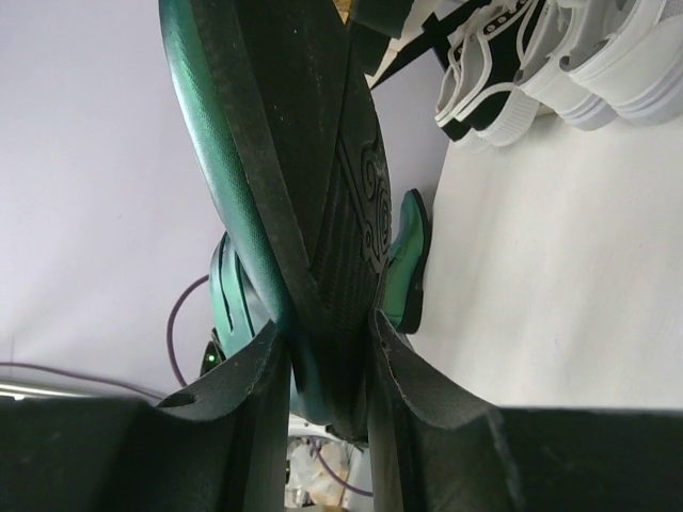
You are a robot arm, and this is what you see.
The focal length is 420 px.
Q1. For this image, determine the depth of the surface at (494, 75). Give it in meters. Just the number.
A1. 0.46

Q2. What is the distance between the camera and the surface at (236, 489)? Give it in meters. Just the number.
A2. 0.06

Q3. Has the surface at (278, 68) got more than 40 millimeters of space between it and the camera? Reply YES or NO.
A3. YES

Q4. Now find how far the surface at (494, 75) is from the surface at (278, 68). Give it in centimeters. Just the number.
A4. 45

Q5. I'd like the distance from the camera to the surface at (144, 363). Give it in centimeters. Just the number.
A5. 98

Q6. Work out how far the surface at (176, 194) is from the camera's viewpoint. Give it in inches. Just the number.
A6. 35

